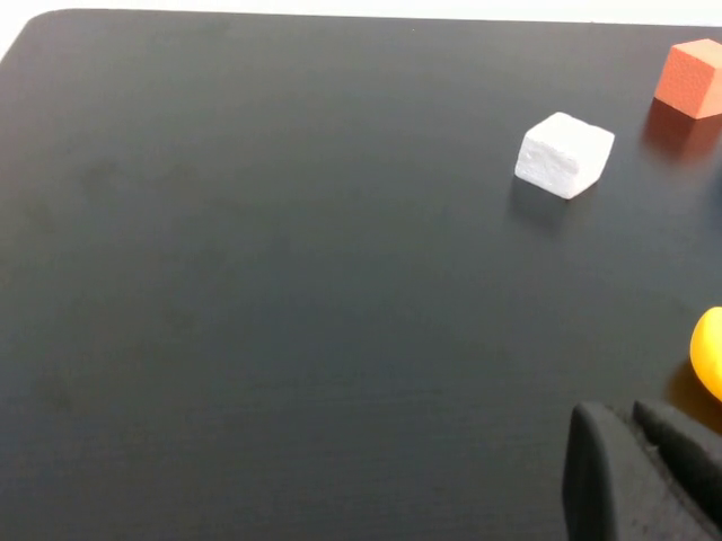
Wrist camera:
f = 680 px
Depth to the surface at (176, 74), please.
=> roughly 0.462 m
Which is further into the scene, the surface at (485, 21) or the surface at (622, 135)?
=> the surface at (485, 21)
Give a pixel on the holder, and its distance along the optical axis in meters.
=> no holder in this image
